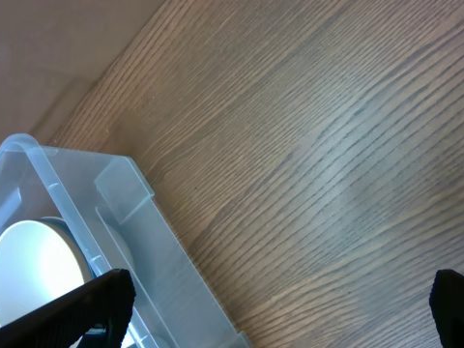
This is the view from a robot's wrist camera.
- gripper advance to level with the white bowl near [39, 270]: 8.9 inches
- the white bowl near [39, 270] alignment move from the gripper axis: 11.7 inches left and 7.8 inches down
